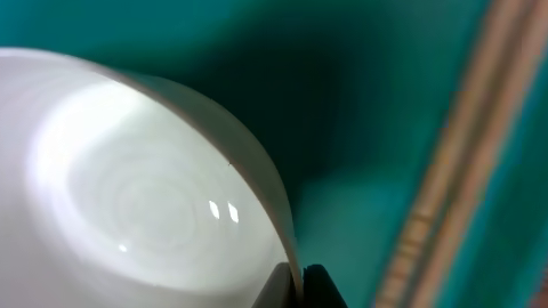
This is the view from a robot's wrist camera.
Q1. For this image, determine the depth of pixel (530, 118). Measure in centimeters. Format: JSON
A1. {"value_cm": 10.3}

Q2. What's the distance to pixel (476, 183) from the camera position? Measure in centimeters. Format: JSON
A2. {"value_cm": 11.2}

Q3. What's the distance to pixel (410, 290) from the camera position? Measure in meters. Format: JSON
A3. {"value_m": 0.129}

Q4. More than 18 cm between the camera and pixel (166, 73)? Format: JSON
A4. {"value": false}

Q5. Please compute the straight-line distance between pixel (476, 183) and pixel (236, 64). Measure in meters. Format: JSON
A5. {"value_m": 0.084}

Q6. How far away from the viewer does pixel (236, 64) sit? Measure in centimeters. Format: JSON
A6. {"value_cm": 11.8}

